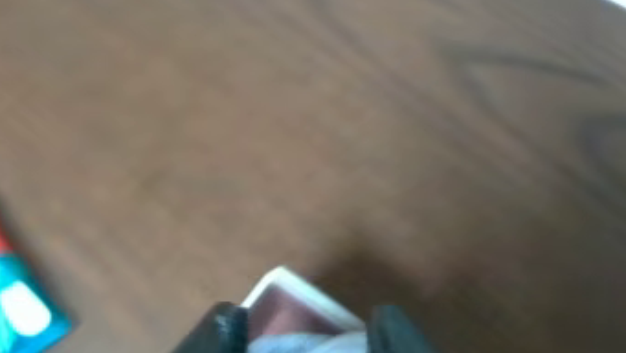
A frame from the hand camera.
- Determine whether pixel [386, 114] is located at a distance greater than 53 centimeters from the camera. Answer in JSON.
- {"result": false}
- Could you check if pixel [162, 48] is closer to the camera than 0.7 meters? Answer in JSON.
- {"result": true}
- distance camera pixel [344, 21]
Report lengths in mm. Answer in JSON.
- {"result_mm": 390}
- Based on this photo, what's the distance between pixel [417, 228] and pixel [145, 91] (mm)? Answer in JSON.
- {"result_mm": 183}
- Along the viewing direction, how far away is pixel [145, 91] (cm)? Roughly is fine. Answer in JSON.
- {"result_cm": 36}
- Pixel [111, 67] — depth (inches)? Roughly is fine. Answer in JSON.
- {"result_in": 15}
